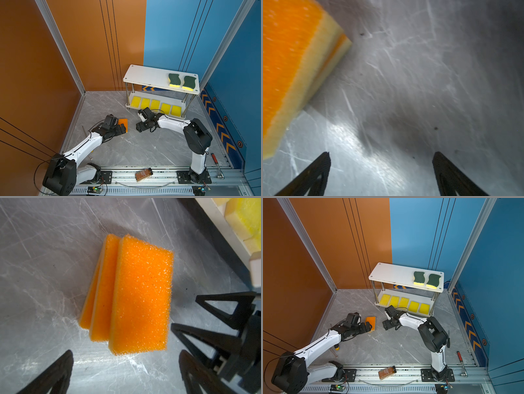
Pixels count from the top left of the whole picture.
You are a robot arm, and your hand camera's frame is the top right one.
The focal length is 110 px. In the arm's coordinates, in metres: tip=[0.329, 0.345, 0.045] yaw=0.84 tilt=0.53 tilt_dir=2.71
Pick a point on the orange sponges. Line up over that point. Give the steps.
Orange sponges: pixel (267, 68)
Where the gripper would land: (386, 144)
Error right in the picture ≈ -0.067 m
Error up in the picture ≈ 0.066 m
Picture right, in the arm's axes = (cos(yaw), sin(yaw)) = (cos(0.84), sin(0.84)) = (0.667, 0.745)
Picture up, in the arm's axes = (-sin(yaw), cos(yaw)) = (-0.745, 0.667)
Move = error right * picture right + error up * picture up = -0.067 * (0.667, 0.745) + 0.066 * (-0.745, 0.667) = (-0.094, -0.006) m
Target = tip + move = (0.329, 0.345) + (-0.094, -0.006) = (0.235, 0.339) m
Length of the move = sqrt((-0.094)^2 + (-0.006)^2) = 0.094 m
Lined up before moving (within 0.02 m)? 0.094 >= 0.02, so no
